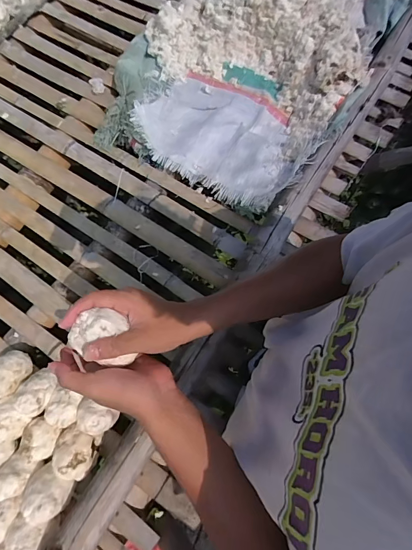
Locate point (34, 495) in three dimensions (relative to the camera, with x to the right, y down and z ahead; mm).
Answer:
(-256, 329, 540)

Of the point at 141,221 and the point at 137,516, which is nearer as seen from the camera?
the point at 137,516

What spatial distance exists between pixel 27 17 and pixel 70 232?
746 mm

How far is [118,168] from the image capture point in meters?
0.845

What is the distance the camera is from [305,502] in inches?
9.74

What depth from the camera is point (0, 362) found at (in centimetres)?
62.5

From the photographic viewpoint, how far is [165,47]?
928mm

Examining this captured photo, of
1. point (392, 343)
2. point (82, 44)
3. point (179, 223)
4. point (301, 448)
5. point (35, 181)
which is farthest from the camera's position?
point (82, 44)

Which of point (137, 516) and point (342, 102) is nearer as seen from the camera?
point (137, 516)

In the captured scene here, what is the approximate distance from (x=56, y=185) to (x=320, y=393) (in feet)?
2.515

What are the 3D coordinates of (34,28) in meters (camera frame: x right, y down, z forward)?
(-0.503, -0.723, 1.059)

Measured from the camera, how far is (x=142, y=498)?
61.2 cm

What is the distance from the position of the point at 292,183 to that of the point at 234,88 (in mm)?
380

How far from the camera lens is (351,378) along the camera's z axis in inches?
10.24

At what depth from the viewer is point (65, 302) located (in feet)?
2.376

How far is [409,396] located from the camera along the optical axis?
0.217m

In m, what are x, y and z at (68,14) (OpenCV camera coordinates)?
(-0.404, -0.765, 1.062)

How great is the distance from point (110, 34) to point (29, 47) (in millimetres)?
236

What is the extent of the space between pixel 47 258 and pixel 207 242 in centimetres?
34.0

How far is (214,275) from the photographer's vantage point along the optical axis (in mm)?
727

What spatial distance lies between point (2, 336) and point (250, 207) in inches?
21.83

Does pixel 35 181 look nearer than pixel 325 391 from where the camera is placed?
No

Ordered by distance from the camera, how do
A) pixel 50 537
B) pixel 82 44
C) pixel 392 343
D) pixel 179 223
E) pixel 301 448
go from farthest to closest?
pixel 82 44 > pixel 179 223 > pixel 50 537 > pixel 301 448 > pixel 392 343
